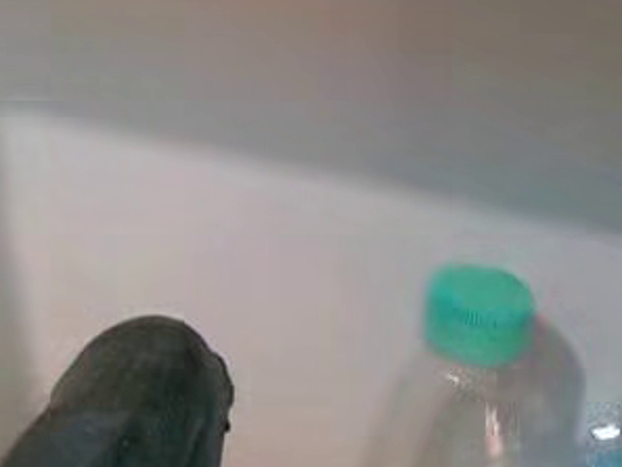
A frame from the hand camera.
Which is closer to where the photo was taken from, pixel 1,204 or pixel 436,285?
Pixel 436,285.
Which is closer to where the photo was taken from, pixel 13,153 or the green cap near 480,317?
The green cap near 480,317.
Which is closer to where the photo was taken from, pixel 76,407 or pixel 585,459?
Pixel 76,407.
